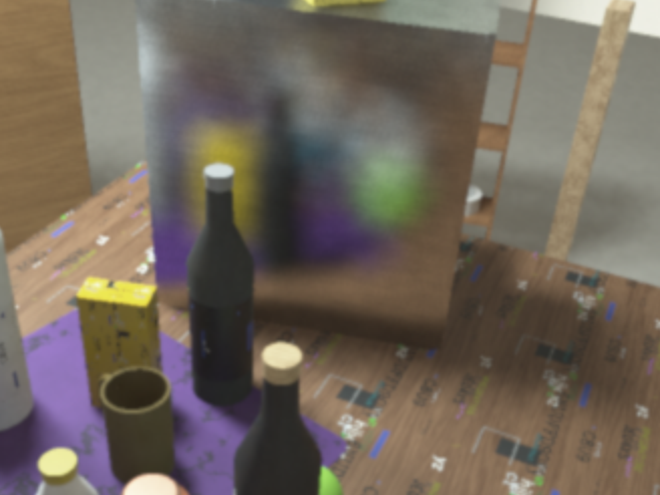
camera distance the surface at column 498, row 220 minus the surface at column 161, row 113	1.81 meters
the box at column 117, row 328 ↔ the surface at column 648, row 385 distance	0.69 meters
the box at column 117, row 328 depth from viewpoint	0.95 meters
line length the surface at column 161, row 113 to the surface at column 498, row 220	1.97 meters
the surface at column 194, row 294 range from camera	0.96 meters
viewer distance to the surface at column 600, row 441	1.02 meters
dist the surface at column 419, row 286 to the surface at column 194, row 294	0.31 meters
dist the surface at column 600, row 441 to the surface at column 310, row 409	0.36 meters
